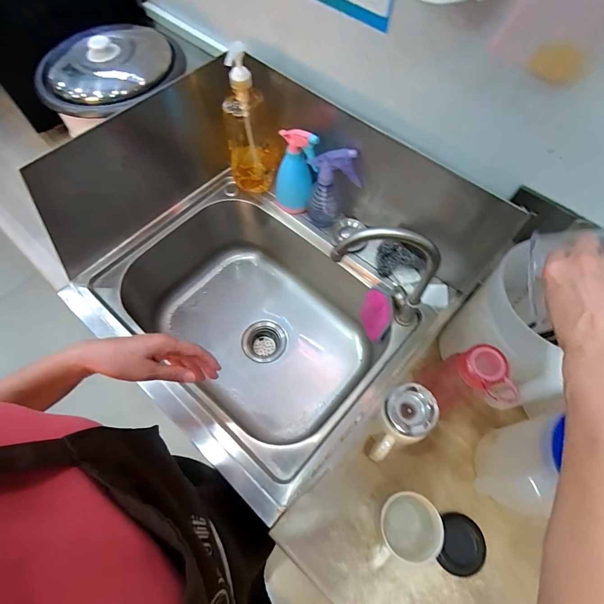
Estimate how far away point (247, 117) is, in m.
0.696
